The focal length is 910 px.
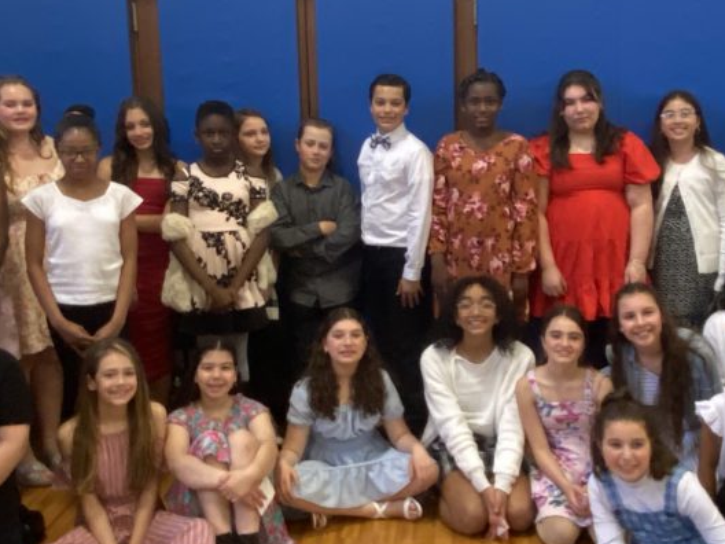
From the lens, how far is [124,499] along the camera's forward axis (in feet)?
9.35

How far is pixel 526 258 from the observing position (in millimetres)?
3355

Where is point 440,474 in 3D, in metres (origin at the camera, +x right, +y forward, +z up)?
(0.27, 3.15, -0.69)

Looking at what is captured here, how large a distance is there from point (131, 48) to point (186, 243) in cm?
111

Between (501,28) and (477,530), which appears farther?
(501,28)

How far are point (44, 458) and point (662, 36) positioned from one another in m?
3.00

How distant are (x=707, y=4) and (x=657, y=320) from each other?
1576 mm

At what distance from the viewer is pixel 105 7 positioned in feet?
12.8

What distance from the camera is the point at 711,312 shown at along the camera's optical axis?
3.41 meters

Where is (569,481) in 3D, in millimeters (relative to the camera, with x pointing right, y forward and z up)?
(655, 2885, -660)

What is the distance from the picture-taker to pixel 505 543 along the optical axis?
9.71ft

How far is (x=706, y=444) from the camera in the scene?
2725mm

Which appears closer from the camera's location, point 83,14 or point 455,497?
point 455,497

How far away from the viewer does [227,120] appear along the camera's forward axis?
341 centimetres

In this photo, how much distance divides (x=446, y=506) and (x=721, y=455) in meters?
0.90

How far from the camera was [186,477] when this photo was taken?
2816 mm

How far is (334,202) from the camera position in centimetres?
356

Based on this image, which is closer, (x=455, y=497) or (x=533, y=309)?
(x=455, y=497)

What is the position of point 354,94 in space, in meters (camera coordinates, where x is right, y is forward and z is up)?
(-0.03, 3.89, 0.76)

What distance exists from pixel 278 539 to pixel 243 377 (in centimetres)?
79

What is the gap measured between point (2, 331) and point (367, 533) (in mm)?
1504
